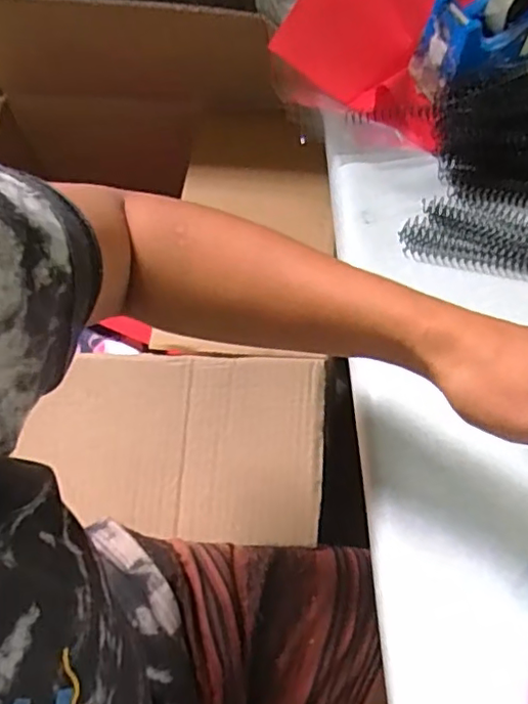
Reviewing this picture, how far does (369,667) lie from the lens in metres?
0.466

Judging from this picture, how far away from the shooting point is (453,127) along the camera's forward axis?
0.470m

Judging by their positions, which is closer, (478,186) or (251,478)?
(478,186)

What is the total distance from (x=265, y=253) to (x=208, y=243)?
0.104 ft

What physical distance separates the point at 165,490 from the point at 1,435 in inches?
11.46

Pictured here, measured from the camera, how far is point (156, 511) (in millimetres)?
549

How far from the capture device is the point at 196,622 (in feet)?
1.469

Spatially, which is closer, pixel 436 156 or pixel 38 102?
pixel 436 156

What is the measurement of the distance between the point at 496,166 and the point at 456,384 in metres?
0.293

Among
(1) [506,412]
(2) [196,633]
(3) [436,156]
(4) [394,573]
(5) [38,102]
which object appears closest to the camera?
(1) [506,412]

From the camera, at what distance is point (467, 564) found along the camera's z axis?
349mm

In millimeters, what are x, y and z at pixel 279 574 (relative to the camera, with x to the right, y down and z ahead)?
(17, 177, 482)

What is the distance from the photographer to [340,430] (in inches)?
28.31

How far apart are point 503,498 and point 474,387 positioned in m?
0.151

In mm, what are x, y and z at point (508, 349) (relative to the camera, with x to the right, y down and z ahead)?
(109, -1, 251)

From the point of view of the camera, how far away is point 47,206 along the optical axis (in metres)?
0.280

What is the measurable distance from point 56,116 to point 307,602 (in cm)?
65.9

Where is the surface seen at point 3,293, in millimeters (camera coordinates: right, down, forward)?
(-98, -23, 251)

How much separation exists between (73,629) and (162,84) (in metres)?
0.619

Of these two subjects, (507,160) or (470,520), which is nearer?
(470,520)

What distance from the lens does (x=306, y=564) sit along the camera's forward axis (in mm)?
495

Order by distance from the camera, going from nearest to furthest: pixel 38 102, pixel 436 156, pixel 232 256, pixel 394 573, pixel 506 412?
pixel 506 412 → pixel 232 256 → pixel 394 573 → pixel 436 156 → pixel 38 102

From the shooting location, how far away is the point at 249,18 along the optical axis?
555 millimetres
